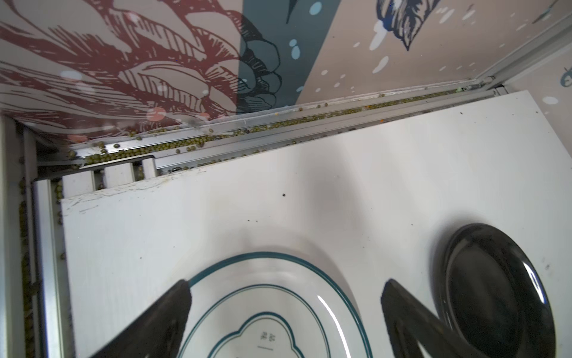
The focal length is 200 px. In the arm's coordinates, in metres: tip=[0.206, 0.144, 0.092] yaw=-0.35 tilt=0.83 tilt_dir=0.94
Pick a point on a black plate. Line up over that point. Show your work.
Black plate: pixel (495, 288)
Going straight down, the gripper lands at: (256, 272)
Gap right in the image ≈ 0.258 m
Gap up in the image ≈ -0.024 m
Image right, in the arm's axes = (cos(yaw), sin(yaw)) = (cos(-0.35), sin(-0.35)) = (0.939, -0.343)
Image up, in the arm's axes = (-sin(yaw), cos(yaw)) = (0.343, 0.939)
Move = gap right × image right + gap up × image up = 0.258 × (0.939, -0.343) + (-0.024) × (0.343, 0.939) = (0.234, -0.111) m
Goal = tip + move = (0.206, 0.144) + (0.234, -0.111) = (0.440, 0.033) m
Distance to move = √(0.234² + (-0.111)²) = 0.259 m
Lined up already (within 0.02 m)? 0.259 ≥ 0.02, so no
